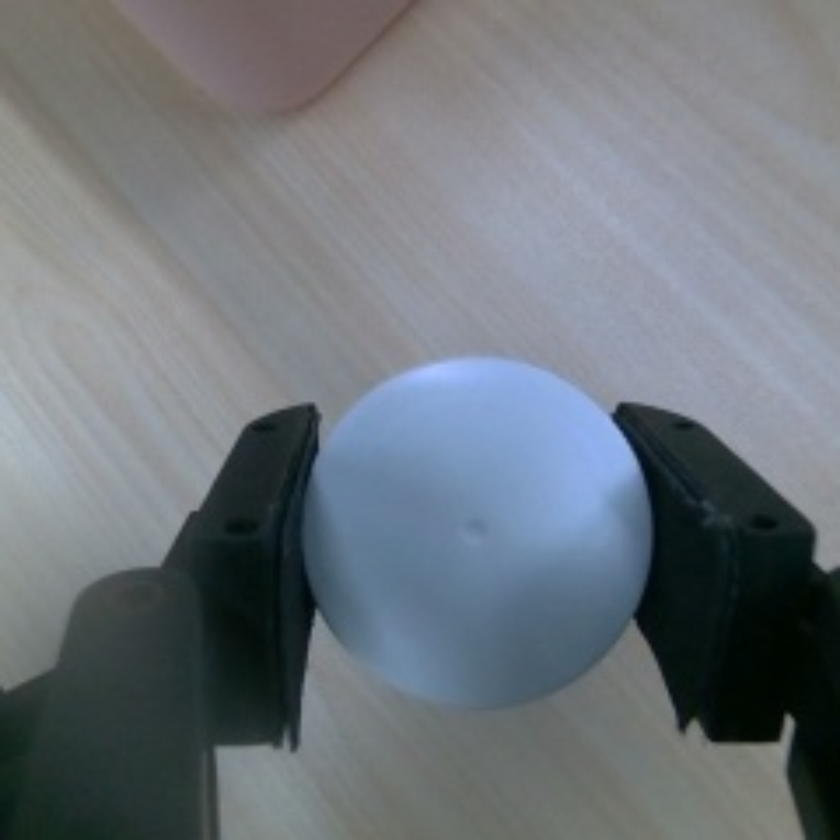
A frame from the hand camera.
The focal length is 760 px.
the white ball at pixel (477,505) measured width: 0.039 m
the white ball at pixel (477,505) depth from viewpoint: 0.084 m
